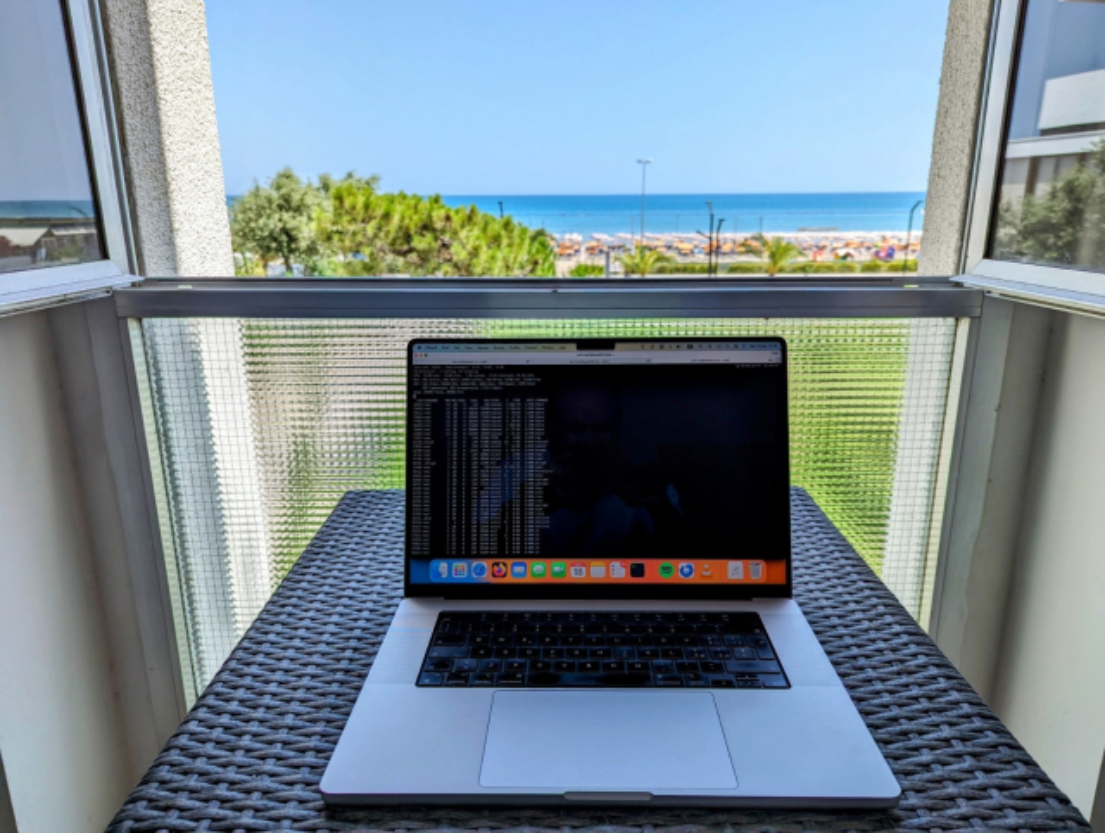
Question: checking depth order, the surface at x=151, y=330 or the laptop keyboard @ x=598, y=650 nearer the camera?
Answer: laptop keyboard @ x=598, y=650

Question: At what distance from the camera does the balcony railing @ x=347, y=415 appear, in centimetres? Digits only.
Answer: 92.2

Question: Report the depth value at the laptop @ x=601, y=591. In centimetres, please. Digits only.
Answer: 65.6

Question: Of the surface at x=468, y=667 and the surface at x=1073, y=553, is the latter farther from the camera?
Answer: yes

